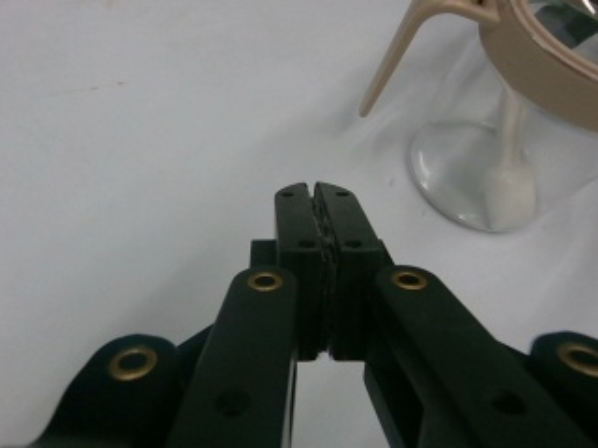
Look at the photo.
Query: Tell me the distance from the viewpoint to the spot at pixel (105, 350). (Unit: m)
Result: It's roughly 0.060 m from the lens.
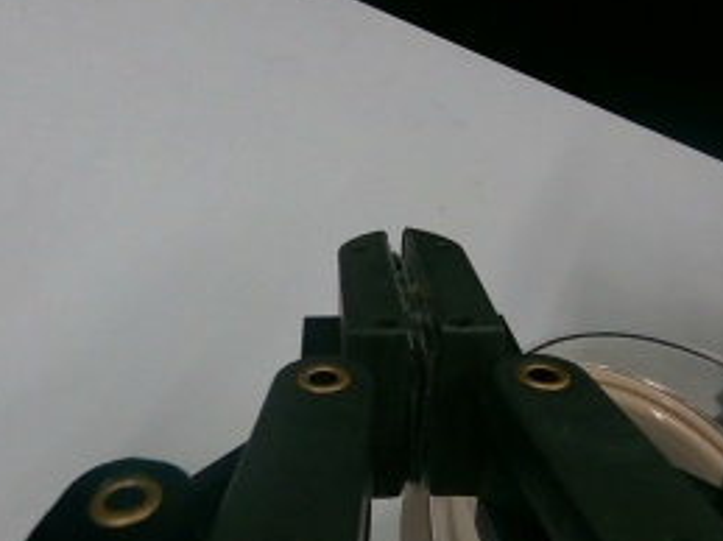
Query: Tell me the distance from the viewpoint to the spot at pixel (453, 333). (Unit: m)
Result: It's roughly 0.083 m from the lens.
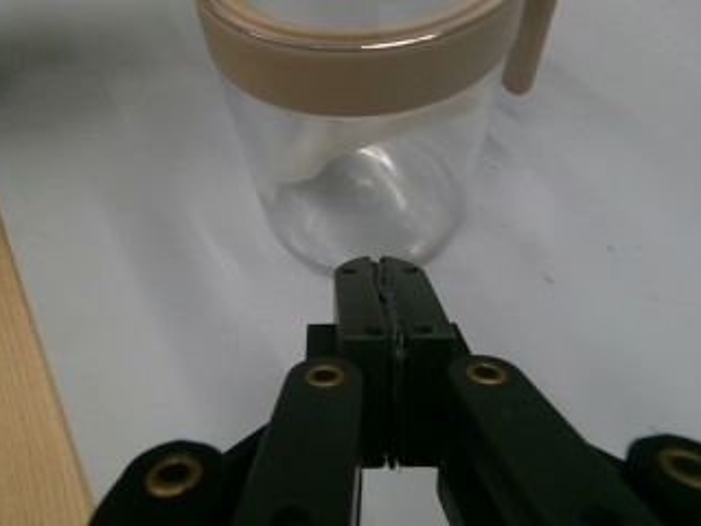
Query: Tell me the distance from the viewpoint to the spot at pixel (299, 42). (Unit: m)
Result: It's roughly 0.093 m from the lens.
